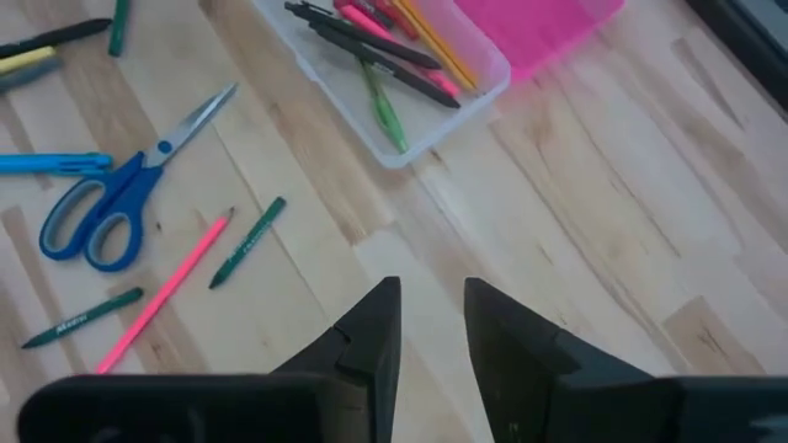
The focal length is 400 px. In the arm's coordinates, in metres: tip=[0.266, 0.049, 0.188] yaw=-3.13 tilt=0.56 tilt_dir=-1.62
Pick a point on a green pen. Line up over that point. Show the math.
Green pen: pixel (261, 227)
Spot straight below the gripper: (399, 302)
Error right in the image ≈ -0.110 m
Error up in the image ≈ 0.058 m
Image right, in the arm's axes = (cos(yaw), sin(yaw)) = (cos(-3.13), sin(-3.13)) = (-1.000, -0.012)
Image up, in the arm's axes = (-sin(yaw), cos(yaw)) = (0.012, -1.000)
Move = error right * image right + error up * image up = -0.110 * (-1.000, -0.012) + 0.058 * (0.012, -1.000) = (0.111, -0.057) m
New position = tip + move = (0.266, 0.049) + (0.111, -0.057) = (0.377, -0.008) m
Length of the move = sqrt(0.111^2 + (-0.057)^2) = 0.125 m
Lined up before the move (within 0.02 m)? 0.125 >= 0.02, so no
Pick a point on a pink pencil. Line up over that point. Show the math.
Pink pencil: pixel (111, 361)
Spot straight below the gripper: (399, 302)
Error right in the image ≈ -0.211 m
Error up in the image ≈ -0.044 m
Image right, in the arm's axes = (cos(yaw), sin(yaw)) = (cos(-3.13), sin(-3.13)) = (-1.000, -0.012)
Image up, in the arm's axes = (-sin(yaw), cos(yaw)) = (0.012, -1.000)
Move = error right * image right + error up * image up = -0.211 * (-1.000, -0.012) + (-0.044) * (0.012, -1.000) = (0.210, 0.047) m
New position = tip + move = (0.266, 0.049) + (0.210, 0.047) = (0.476, 0.096) m
Length of the move = sqrt(0.210^2 + 0.047^2) = 0.215 m
Lined up before the move (within 0.02 m)? 0.215 >= 0.02, so no
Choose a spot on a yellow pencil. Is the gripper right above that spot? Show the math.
Yellow pencil: pixel (31, 57)
Spot straight below the gripper: (399, 302)
Error right in the image ≈ -0.313 m
Error up in the image ≈ 0.203 m
Image right, in the arm's axes = (cos(yaw), sin(yaw)) = (cos(-3.13), sin(-3.13)) = (-1.000, -0.012)
Image up, in the arm's axes = (-sin(yaw), cos(yaw)) = (0.012, -1.000)
Move = error right * image right + error up * image up = -0.313 * (-1.000, -0.012) + 0.203 * (0.012, -1.000) = (0.315, -0.199) m
New position = tip + move = (0.266, 0.049) + (0.315, -0.199) = (0.581, -0.150) m
Length of the move = sqrt(0.315^2 + (-0.199)^2) = 0.373 m
Lined up (within 0.02 m)? 0.373 >= 0.02, so no
